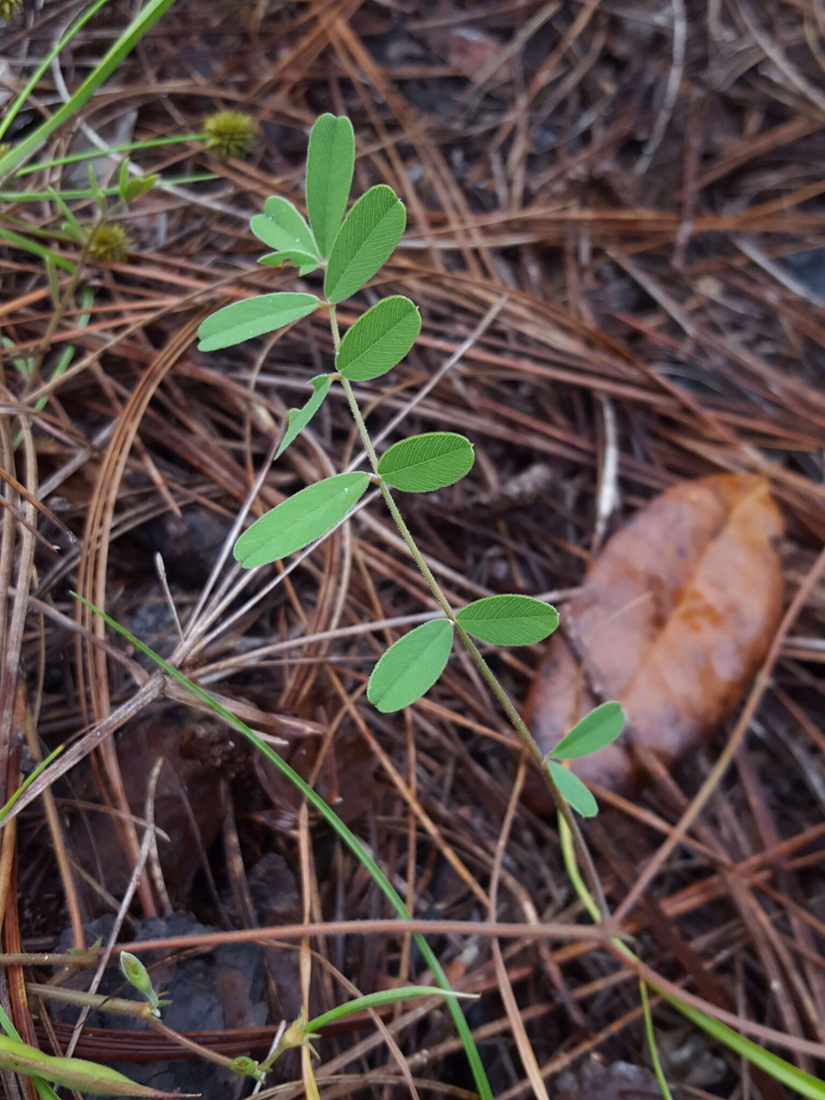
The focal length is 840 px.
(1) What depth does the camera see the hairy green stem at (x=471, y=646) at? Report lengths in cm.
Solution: 10.2 cm.
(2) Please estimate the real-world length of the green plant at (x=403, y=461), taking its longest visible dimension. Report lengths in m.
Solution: 0.093 m.
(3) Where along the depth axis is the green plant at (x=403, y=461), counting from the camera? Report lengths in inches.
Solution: 3.9 in.
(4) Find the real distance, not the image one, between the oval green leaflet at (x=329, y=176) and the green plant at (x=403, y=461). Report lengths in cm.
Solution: 3.9 cm.
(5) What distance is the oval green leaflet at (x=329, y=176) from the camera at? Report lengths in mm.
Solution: 107 mm.
